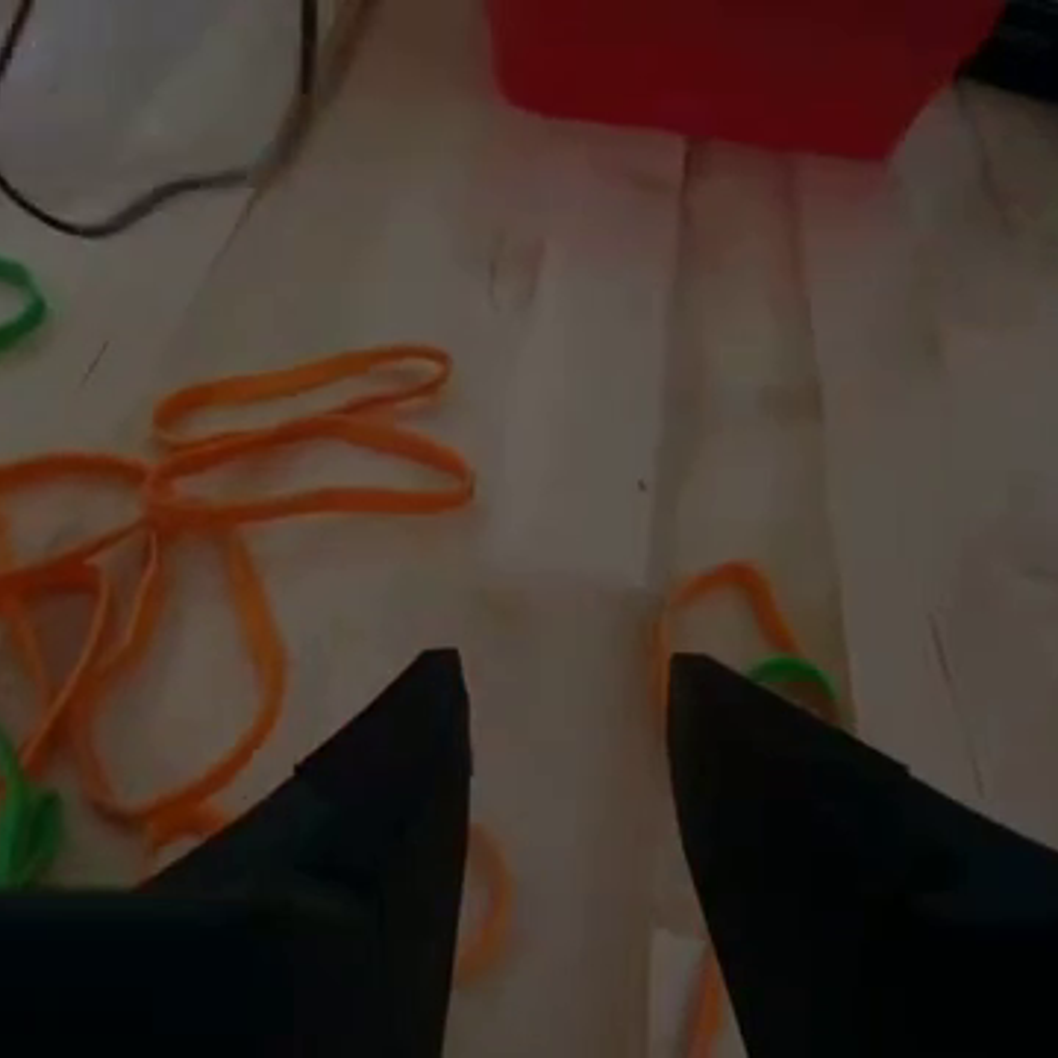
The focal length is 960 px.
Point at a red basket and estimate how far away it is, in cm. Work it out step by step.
Location: (792, 74)
Endpoints: (498, 79), (950, 79)
Size in the image = 950 - 498 = 452 px
Actual size ≈ 17.1 cm
Distance = focal length · actual size / size in the image = 960 · 17.1 / 452 = 36.3 cm
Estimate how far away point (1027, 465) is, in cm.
28.8
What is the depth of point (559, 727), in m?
0.204
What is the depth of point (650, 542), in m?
0.240
